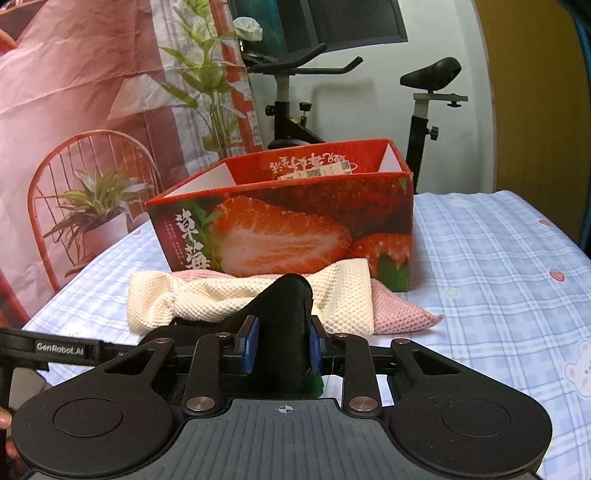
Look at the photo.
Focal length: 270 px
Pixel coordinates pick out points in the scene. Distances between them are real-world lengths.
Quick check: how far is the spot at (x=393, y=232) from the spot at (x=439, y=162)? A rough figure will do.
about 44 inches
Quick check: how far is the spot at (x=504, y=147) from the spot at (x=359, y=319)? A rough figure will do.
about 24 inches
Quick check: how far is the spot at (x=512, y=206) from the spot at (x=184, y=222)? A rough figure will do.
about 22 inches
